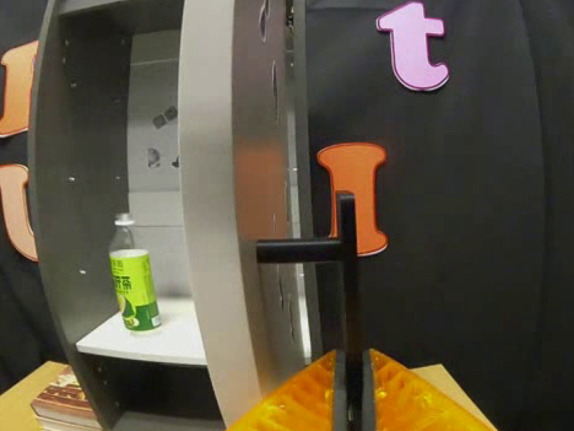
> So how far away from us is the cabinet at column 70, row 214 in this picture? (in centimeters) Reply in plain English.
I'd estimate 52.1 centimetres.
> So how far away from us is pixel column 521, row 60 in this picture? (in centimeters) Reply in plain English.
I'd estimate 91.5 centimetres.
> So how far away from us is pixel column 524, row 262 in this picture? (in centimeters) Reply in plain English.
I'd estimate 95.4 centimetres.
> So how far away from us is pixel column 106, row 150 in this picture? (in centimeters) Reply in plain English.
I'd estimate 61.8 centimetres.
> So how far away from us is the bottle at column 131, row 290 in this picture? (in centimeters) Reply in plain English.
I'd estimate 49.2 centimetres.
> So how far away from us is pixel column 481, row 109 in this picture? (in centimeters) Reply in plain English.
I'd estimate 94.0 centimetres.
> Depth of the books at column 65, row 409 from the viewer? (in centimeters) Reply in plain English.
Around 56.1 centimetres.
